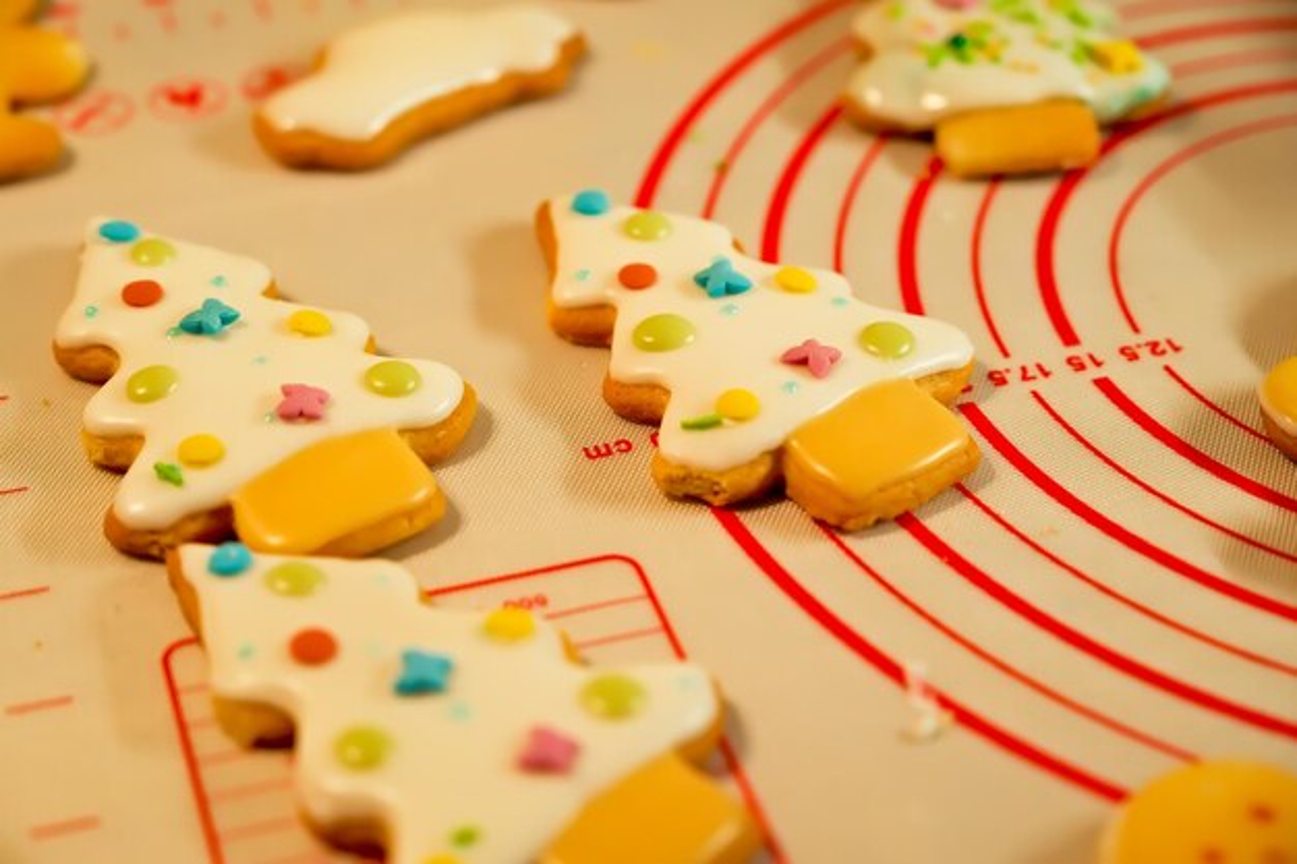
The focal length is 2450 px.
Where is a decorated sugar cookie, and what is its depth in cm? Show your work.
Pixel: (759, 365)
Opposite edges: (539, 233), (966, 473)
Apparent size = √((966 - 539)² + (473 - 233)²) = 490 px
Real size ≈ 8.8 cm
Depth = focal length · real size / apparent size = 2450 · 8.8 / 490 = 44.0 cm
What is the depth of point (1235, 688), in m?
0.399
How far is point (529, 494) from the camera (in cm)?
43.5
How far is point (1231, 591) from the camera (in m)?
0.415
